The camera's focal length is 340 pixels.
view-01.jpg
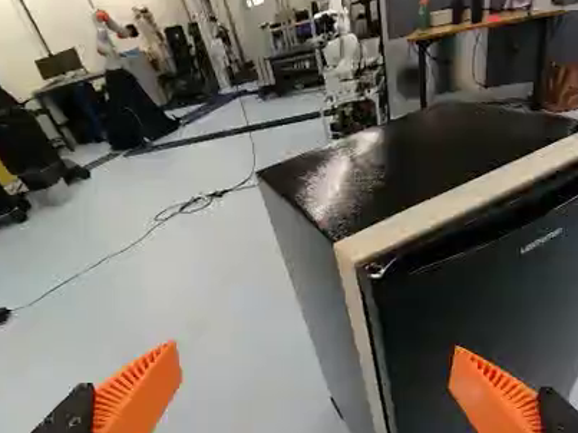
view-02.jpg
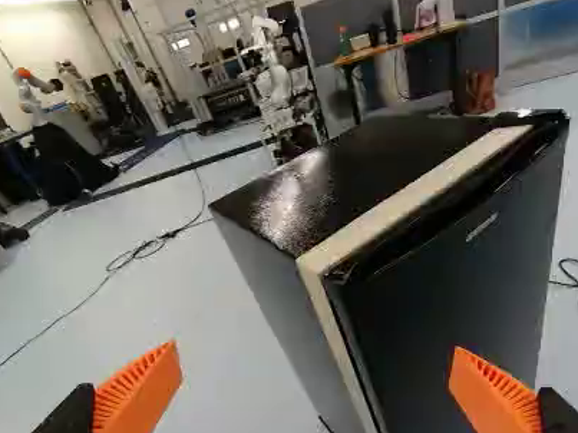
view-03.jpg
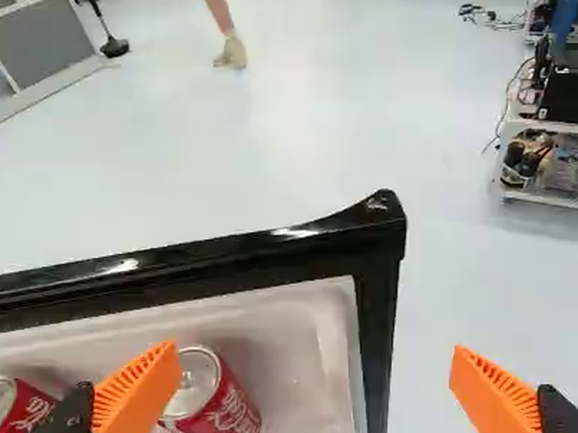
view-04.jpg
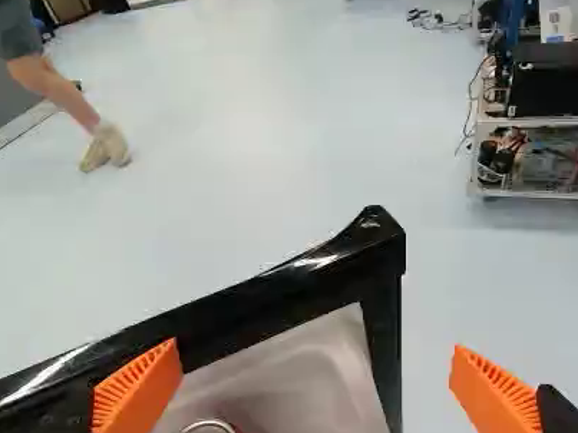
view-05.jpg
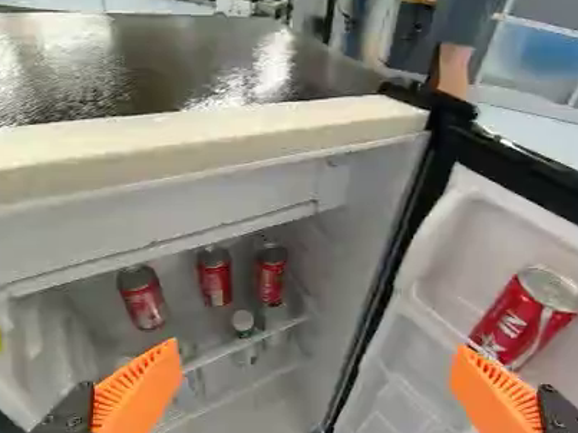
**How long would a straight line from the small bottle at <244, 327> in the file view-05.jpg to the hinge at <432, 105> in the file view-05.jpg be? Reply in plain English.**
It comes to 0.48 metres.

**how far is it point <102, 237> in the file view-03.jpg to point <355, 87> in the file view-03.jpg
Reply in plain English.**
1.79 metres or so.

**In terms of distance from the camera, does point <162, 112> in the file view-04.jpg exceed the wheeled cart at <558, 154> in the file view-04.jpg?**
yes

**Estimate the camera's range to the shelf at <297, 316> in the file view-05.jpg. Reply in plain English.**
0.61 metres from the camera.

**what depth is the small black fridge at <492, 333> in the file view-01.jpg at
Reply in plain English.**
0.44 metres or so.

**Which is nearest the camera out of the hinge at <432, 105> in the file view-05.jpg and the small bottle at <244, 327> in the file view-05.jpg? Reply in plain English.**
It looks like the hinge is nearer.

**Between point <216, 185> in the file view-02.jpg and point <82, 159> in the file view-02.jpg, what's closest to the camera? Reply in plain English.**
Point <216, 185> in the file view-02.jpg sits closer.

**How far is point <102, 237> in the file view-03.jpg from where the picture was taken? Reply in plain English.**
Close to 1.67 metres.

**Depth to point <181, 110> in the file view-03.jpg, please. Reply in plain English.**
Around 2.65 metres.

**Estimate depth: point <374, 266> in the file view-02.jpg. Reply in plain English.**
About 0.38 metres from the camera.

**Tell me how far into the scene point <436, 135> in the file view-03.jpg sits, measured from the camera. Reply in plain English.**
Approximately 1.79 metres.

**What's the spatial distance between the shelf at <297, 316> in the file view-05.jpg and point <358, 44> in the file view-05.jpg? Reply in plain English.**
~3.28 metres

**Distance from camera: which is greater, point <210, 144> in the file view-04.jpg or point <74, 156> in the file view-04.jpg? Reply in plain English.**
Farther: point <74, 156> in the file view-04.jpg

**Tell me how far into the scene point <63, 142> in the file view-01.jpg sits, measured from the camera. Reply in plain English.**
Around 6.43 metres.

